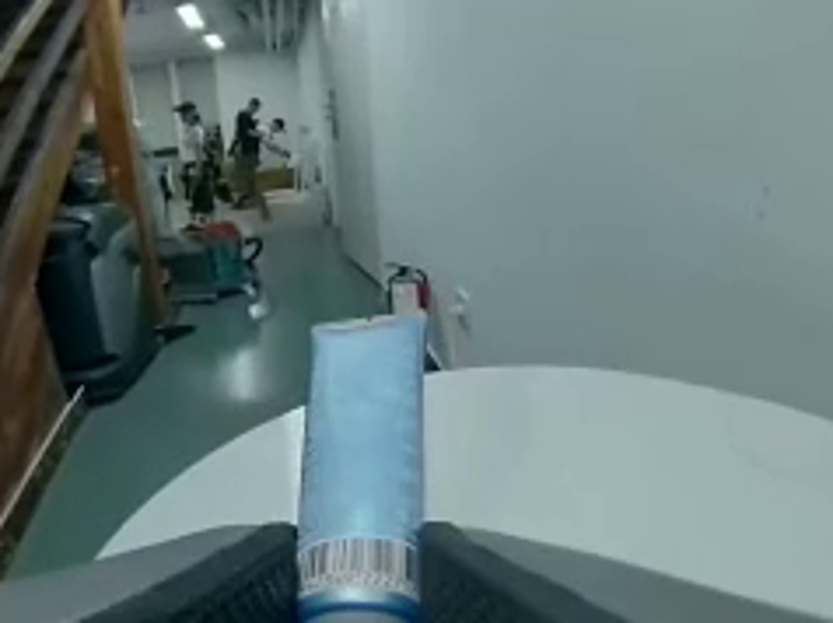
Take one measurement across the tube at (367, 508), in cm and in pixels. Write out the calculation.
True size ≈ 2.7 cm
Opposite edges: (298, 506), (421, 510)
Size in pixels = √((421 − 298)² + (510 − 506)²) = 123 px
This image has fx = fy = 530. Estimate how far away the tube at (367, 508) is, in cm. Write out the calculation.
Depth = focal length × true size ÷ size in pixels = 530 × 2.7 ÷ 123 = 11.6 cm
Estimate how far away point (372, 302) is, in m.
3.01
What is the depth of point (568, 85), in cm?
84.9
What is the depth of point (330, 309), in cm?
293.2
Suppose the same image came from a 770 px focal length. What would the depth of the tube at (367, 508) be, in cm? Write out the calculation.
Depth = focal length × true size ÷ size in pixels = 770 × 2.7 ÷ 123 = 16.9 cm
